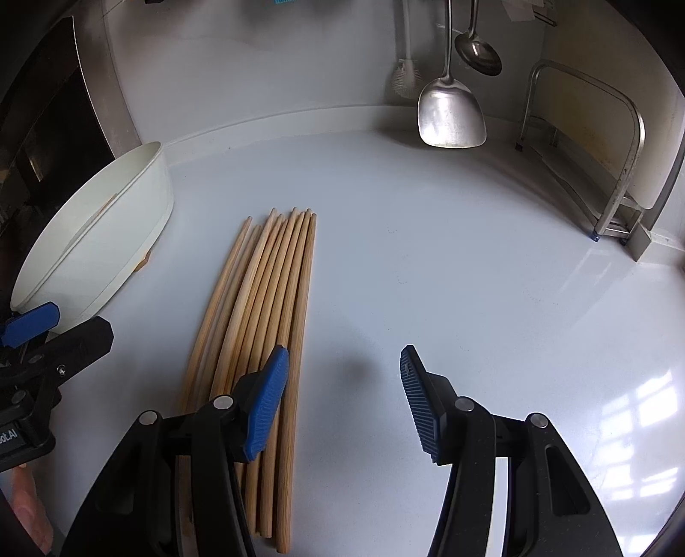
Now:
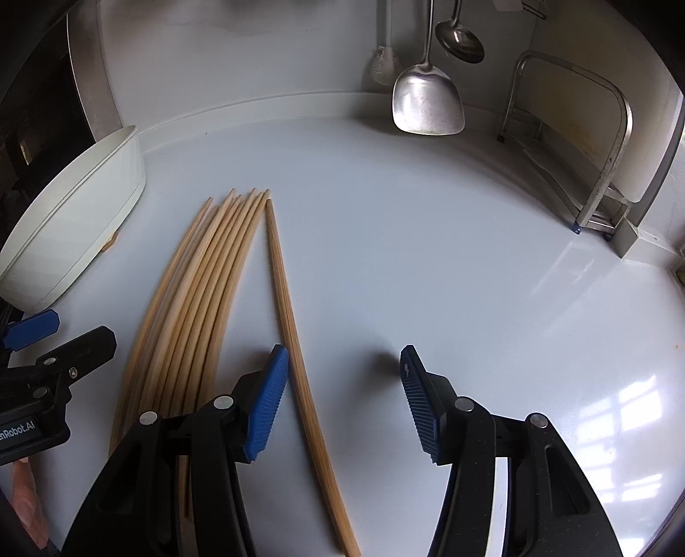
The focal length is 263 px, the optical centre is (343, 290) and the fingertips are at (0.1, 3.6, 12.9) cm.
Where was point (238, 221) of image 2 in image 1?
[284, 241]
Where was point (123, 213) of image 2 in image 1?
[155, 232]
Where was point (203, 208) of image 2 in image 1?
[243, 228]
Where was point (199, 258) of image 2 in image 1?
[251, 278]
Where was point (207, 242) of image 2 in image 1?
[257, 262]
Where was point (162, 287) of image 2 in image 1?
[213, 307]
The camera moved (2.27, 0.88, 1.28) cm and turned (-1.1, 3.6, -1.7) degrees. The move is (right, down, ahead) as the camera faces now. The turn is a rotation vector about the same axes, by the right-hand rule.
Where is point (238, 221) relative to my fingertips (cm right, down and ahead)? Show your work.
Same point in image 1: (284, 241)
Lens distortion: too large to triangulate
Depth by eye ≈ 18.6 cm
Right of the camera ≈ -8.1 cm
Down from the camera ≈ -5.3 cm
From the fingertips = (right, down, depth) − fingertips = (-8.1, -5.3, 18.6) − (0.1, 3.6, 12.9) = (-8.2, -8.9, 5.7) cm
Between the fingers? no
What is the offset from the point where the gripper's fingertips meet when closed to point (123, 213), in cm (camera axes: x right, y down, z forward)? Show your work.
Same point in image 1: (155, 232)
Lens distortion: too large to triangulate
Depth by eye ≈ 19.1 cm
Right of the camera ≈ -22.7 cm
Down from the camera ≈ -7.9 cm
From the fingertips = (right, down, depth) − fingertips = (-22.7, -7.9, 19.1) − (0.1, 3.6, 12.9) = (-22.8, -11.5, 6.2) cm
Between the fingers? no
